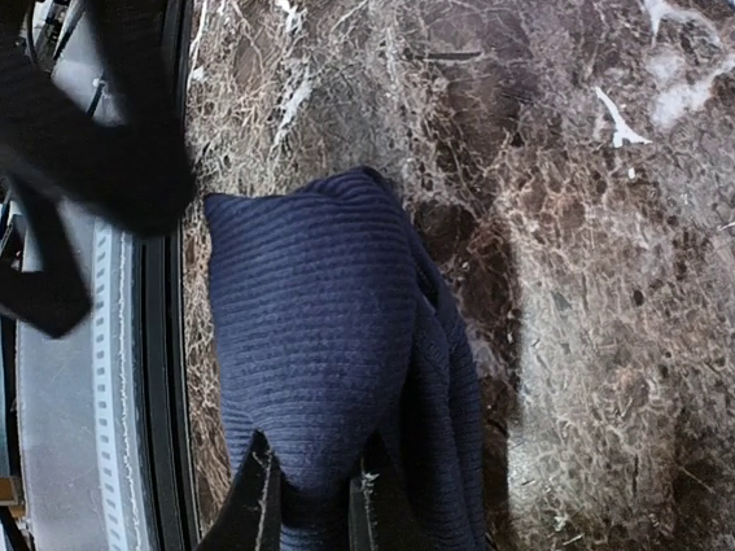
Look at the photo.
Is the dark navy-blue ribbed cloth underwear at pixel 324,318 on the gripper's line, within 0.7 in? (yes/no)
No
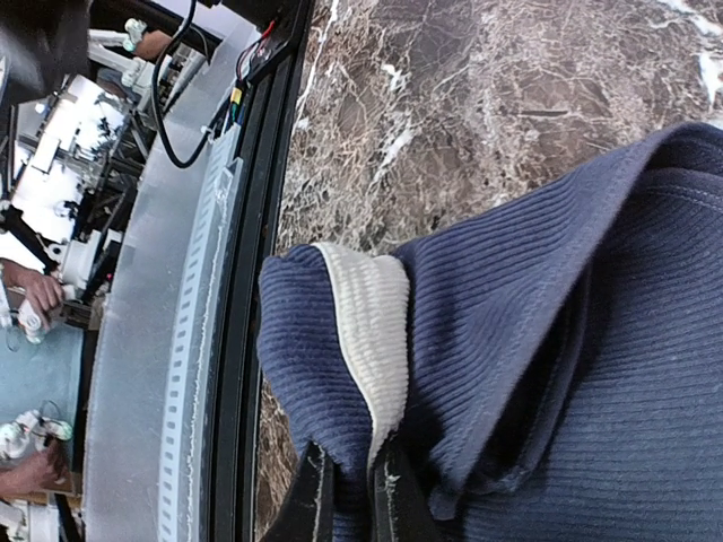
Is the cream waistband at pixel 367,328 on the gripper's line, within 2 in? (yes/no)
Yes
